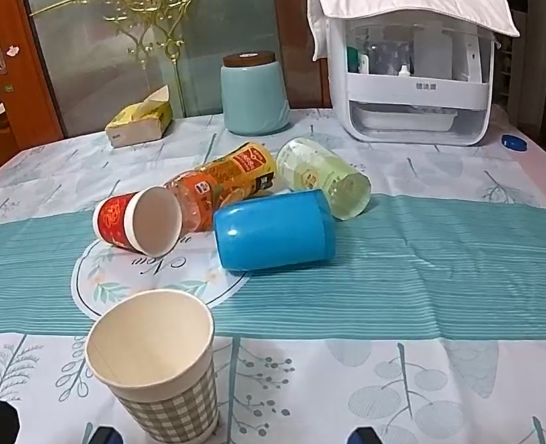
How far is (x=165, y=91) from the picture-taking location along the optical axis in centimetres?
76.6

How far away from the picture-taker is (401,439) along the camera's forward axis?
0.722 feet

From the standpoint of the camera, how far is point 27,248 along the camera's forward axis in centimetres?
45.3

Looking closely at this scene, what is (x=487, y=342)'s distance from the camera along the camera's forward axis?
281 mm

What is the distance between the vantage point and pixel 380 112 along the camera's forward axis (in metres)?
0.60

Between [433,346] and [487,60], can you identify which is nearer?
[433,346]

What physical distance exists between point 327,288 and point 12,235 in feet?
1.43

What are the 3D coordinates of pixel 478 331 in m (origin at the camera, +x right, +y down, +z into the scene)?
(0.170, 0.079, 0.292)

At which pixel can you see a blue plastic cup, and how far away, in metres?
[274, 231], 0.344 metres

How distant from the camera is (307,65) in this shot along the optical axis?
81.8 cm

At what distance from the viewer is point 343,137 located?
0.65 m

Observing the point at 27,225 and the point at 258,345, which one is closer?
the point at 258,345

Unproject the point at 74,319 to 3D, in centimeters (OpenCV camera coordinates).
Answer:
(-18.3, 8.3, 33.4)

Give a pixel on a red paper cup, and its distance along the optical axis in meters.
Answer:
(140, 221), 0.374 meters

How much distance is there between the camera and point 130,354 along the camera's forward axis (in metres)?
0.22

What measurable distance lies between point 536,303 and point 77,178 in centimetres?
66.1

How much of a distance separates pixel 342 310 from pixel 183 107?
671 millimetres

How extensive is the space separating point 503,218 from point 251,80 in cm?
41.8

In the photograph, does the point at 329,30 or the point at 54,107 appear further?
the point at 54,107
